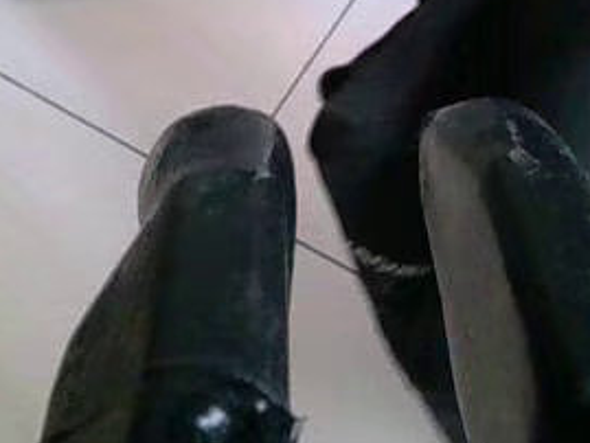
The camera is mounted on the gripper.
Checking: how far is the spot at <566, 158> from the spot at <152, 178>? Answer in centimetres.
Around 4.1 cm.
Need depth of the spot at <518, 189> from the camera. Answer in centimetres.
That's 7.5 cm.
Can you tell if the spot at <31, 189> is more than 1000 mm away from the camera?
No.
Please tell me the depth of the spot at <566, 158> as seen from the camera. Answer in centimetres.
The spot at <566, 158> sits about 8.1 cm away.
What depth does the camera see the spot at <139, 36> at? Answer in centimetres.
Close to 86.3 cm.
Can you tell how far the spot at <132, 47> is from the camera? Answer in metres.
About 0.861 m.
